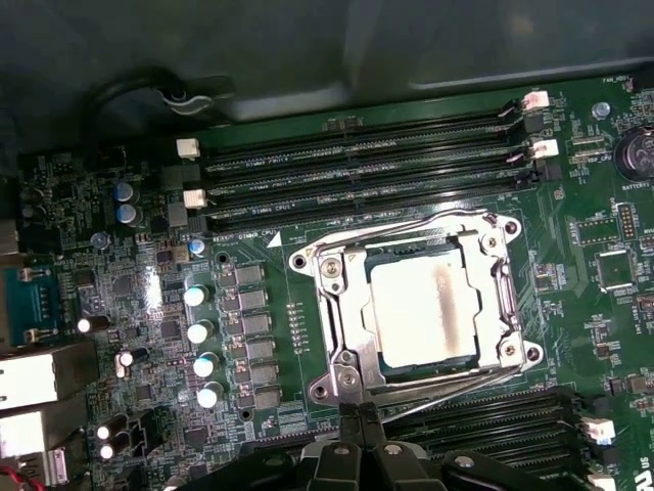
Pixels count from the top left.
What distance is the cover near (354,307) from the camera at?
16.8cm
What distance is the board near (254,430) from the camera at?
16.9cm
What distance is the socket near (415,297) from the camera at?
16.7cm
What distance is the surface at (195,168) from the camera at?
15.4cm
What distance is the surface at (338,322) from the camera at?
16.8cm
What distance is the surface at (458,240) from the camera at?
17.1cm
